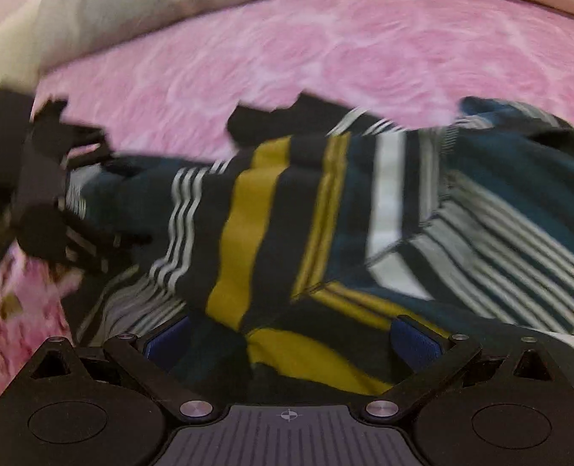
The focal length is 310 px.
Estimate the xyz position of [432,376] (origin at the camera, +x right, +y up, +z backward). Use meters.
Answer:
(0.036, -0.035, -0.067)

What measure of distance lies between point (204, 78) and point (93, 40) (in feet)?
1.38

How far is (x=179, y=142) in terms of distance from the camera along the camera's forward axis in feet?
1.07

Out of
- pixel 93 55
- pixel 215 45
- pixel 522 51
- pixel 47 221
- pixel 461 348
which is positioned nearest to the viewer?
pixel 461 348

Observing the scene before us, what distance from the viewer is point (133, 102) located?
398 mm

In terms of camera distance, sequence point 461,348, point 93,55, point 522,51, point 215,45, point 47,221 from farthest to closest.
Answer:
1. point 93,55
2. point 215,45
3. point 522,51
4. point 47,221
5. point 461,348

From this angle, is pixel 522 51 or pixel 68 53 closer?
pixel 522 51

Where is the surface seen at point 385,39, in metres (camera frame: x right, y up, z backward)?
(0.119, 0.237, -0.324)

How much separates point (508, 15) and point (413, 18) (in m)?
0.17

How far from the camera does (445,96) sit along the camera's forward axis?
266 mm

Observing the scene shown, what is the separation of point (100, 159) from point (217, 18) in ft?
1.26

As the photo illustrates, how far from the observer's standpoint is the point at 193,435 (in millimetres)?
48

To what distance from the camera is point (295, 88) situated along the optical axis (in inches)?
12.46

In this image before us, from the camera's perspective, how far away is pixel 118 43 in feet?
1.74

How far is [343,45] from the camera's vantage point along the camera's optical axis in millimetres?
335

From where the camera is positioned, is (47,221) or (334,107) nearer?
(47,221)

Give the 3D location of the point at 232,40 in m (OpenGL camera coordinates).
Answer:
(-0.079, 0.282, -0.401)

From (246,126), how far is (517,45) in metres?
0.37

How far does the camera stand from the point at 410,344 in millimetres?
107

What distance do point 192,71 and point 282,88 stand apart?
0.16 meters

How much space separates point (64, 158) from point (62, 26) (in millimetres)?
632

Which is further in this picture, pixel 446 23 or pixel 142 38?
pixel 142 38

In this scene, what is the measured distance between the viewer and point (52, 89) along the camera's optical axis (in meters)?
0.56
